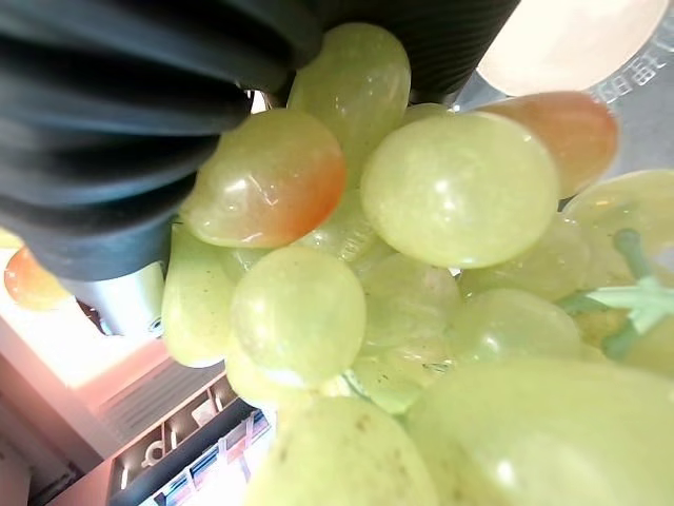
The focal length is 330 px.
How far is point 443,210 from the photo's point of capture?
67mm

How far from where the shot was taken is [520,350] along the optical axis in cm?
8.6

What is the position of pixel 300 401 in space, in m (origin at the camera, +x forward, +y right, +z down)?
(0.079, -0.005, 0.031)

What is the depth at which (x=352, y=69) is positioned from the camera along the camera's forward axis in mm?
72

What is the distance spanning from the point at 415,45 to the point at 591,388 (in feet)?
0.30

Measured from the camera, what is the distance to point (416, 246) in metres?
0.07

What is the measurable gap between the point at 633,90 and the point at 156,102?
1.522 ft

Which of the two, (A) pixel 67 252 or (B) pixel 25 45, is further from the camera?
(A) pixel 67 252

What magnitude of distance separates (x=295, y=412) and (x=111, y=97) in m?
0.07

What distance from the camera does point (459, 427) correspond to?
74mm

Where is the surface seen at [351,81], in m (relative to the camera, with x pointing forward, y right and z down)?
(0.072, 0.006, -0.041)

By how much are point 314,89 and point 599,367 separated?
0.308ft

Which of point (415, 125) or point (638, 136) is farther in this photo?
point (638, 136)

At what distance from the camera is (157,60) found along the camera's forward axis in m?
0.05

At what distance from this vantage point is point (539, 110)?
8.1cm

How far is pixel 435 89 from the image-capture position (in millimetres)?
97

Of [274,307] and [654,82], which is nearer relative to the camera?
[274,307]

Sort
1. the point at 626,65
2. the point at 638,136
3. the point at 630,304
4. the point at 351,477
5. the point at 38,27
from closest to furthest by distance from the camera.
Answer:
the point at 38,27
the point at 351,477
the point at 630,304
the point at 626,65
the point at 638,136

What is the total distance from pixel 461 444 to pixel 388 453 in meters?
0.02

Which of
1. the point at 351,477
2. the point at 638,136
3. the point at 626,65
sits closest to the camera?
the point at 351,477

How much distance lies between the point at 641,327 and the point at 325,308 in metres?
0.09

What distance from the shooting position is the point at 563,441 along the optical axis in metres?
0.07

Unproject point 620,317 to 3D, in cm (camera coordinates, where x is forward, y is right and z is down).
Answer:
(9.6, 8.5, 1.3)
